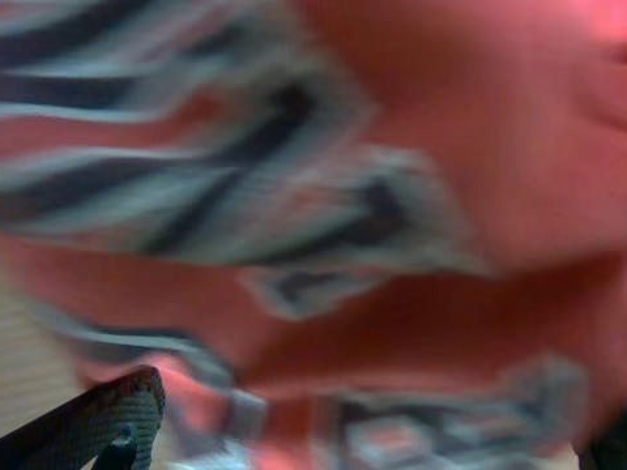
Query: Compute the left/right, up/down and forward/back components of the move to the T-shirt seen at column 389, row 210, in the hand frame.
A: right 0.9 cm, up 2.2 cm and forward 4.8 cm
B: right 0.9 cm, down 2.2 cm and forward 4.8 cm
Result: A
